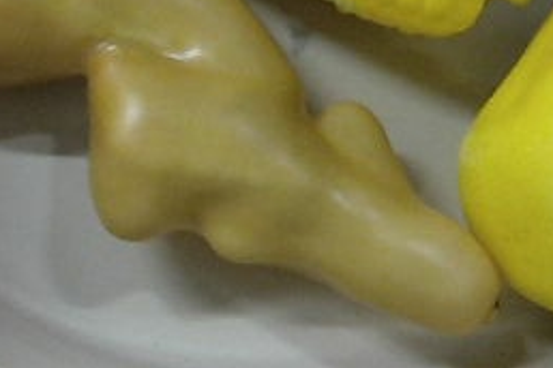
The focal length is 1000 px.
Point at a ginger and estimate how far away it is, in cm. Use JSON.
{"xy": [213, 148], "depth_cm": 17.1}
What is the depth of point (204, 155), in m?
0.17
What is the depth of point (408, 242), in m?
0.17
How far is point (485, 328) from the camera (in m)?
0.19
